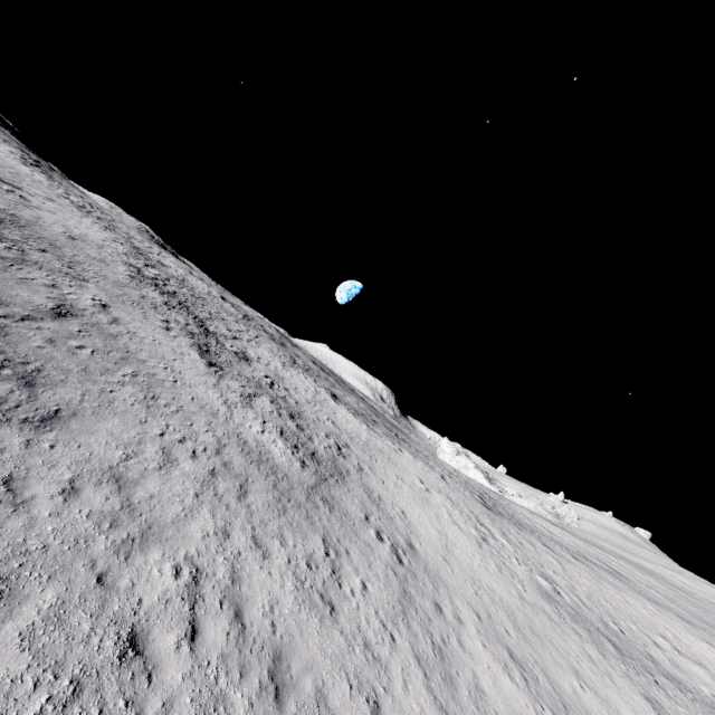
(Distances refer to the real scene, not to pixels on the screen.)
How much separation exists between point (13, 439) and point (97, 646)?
16.9ft

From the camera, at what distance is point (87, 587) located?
6578mm

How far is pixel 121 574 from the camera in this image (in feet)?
23.5

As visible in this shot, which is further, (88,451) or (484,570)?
(484,570)

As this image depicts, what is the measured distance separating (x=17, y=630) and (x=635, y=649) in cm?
2643

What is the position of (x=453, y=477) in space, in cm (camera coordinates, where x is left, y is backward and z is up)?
(-1014, -3797, -1276)

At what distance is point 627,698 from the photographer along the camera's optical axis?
47.1 feet

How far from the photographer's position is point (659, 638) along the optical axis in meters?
21.8

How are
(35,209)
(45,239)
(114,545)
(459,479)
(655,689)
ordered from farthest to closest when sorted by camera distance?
(459,479) > (35,209) > (45,239) > (655,689) > (114,545)

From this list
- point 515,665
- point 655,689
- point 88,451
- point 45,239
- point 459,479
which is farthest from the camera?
point 459,479

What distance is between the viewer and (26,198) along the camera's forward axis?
27969mm

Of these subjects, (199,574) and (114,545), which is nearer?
(114,545)

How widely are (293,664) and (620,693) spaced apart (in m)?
15.4

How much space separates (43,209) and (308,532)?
110 feet

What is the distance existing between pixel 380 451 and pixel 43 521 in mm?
23255

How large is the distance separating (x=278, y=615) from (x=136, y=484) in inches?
194

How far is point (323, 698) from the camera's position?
751 centimetres

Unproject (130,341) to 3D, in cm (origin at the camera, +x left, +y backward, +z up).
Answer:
(1067, -1678, 76)

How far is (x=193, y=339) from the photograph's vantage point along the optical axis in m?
23.9

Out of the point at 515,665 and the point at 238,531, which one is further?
the point at 515,665

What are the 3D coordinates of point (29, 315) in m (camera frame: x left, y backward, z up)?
(11.95, -13.03, 1.53)

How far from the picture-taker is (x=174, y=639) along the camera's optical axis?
22.1ft

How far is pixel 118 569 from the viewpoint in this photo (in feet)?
23.7
